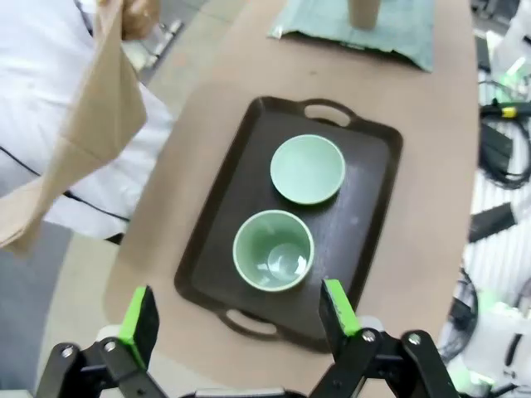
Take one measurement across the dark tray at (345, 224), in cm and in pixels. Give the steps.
True size ≈ 28.8 cm
Opposite edges: (213, 185), (373, 253)
Size in pixels = √((373 - 213)² + (253 - 185)²) = 174 px
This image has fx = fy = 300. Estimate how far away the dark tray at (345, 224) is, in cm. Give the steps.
Distance from the camera = focal length × true size / size in pixels = 300 × 28.8 / 174 = 49.7 cm
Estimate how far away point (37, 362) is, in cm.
141.3
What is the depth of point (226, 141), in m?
0.561
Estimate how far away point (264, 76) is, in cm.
59.0
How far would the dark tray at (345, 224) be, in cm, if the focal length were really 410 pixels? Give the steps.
Distance from the camera = focal length × true size / size in pixels = 410 × 28.8 / 174 = 67.9 cm
